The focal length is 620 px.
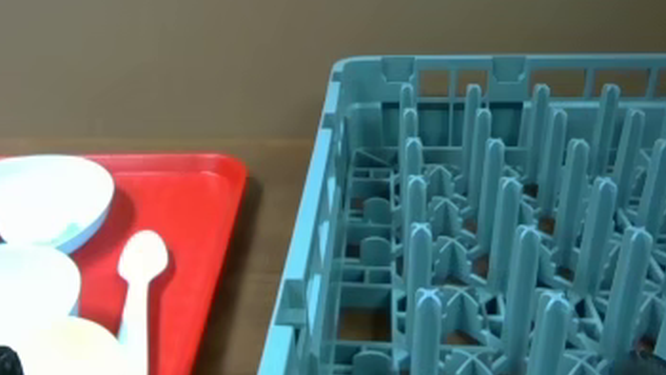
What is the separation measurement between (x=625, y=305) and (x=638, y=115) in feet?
0.599

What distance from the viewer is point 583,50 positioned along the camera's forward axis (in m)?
0.579

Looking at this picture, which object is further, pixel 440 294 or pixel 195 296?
pixel 195 296

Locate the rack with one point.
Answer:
(575, 250)

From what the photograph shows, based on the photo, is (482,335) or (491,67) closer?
(482,335)

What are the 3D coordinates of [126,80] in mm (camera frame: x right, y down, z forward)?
(-212, -110, 624)

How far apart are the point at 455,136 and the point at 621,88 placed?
14.9cm

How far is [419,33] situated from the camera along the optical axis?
1.904ft

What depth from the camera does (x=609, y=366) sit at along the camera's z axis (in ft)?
1.097

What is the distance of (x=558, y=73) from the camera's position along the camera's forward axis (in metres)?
0.541

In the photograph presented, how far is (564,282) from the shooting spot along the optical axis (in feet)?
1.296

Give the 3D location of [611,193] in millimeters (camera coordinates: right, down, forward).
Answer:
(155, 3, 348)

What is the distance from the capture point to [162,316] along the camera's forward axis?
1.294 ft

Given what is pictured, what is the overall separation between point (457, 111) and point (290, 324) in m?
0.353

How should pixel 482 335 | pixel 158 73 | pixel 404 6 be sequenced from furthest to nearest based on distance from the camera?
1. pixel 158 73
2. pixel 404 6
3. pixel 482 335

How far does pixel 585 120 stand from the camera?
52.1 centimetres

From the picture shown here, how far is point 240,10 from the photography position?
58.1 centimetres

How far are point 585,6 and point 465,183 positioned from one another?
0.206 metres
